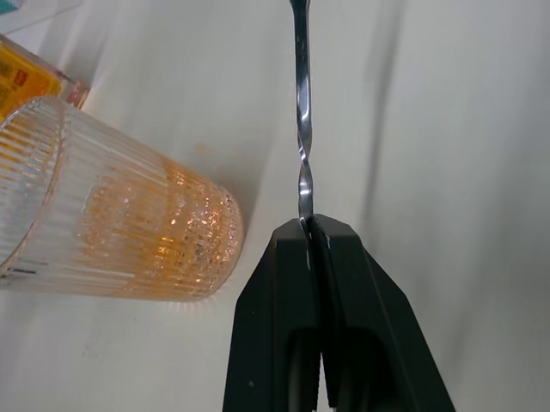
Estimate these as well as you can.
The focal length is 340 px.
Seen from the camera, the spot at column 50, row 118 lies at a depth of 11 centimetres.
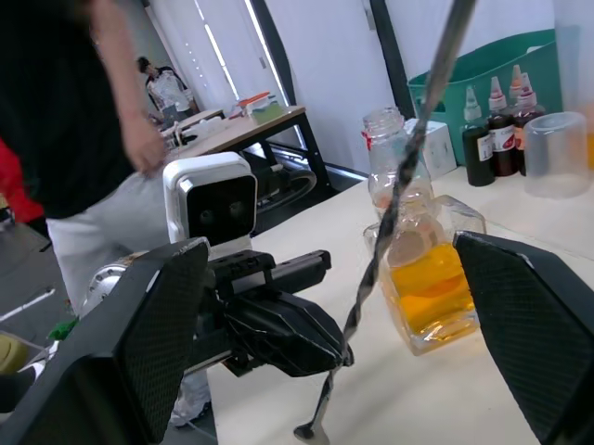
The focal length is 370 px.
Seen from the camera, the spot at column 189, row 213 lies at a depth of 19 centimetres.
